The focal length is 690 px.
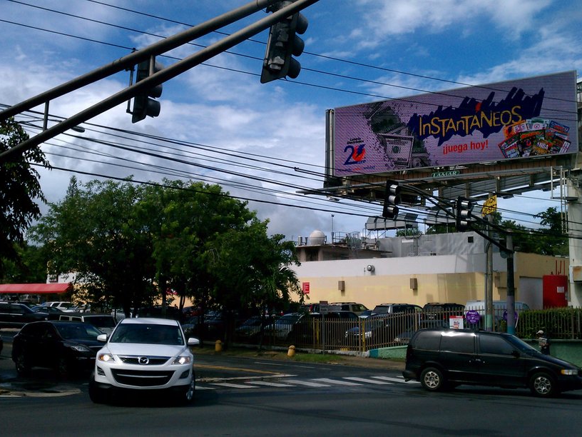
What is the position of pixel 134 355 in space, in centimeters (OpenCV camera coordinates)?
(-304, 267, 1339)

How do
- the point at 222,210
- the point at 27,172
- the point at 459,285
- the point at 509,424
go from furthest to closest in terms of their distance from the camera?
the point at 459,285
the point at 222,210
the point at 27,172
the point at 509,424

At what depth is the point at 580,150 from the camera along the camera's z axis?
34909 millimetres

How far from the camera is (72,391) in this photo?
16909mm

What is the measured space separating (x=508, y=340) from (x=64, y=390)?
1165 centimetres

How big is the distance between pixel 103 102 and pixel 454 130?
98.8ft

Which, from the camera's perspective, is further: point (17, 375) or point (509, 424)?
point (17, 375)

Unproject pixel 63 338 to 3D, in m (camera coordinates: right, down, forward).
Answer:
(-6.61, 3.50, 20.07)

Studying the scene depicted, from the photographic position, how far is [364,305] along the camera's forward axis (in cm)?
4837

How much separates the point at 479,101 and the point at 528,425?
28.3 metres

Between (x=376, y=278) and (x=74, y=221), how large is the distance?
72.2ft

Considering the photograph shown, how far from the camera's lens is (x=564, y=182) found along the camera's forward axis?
34.8m

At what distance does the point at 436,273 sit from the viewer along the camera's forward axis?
1791 inches

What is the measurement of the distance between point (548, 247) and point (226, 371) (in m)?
62.8

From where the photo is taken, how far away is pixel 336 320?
106 feet

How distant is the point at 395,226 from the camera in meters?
55.9

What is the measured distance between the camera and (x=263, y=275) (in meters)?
32.3

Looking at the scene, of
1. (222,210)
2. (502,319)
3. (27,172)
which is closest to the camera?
(27,172)

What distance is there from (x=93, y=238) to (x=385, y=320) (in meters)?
15.9

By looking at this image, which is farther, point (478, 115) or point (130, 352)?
point (478, 115)

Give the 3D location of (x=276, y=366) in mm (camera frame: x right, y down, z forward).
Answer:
(-574, 5817, 27067)

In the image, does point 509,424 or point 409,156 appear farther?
point 409,156

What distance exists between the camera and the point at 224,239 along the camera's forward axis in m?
32.5
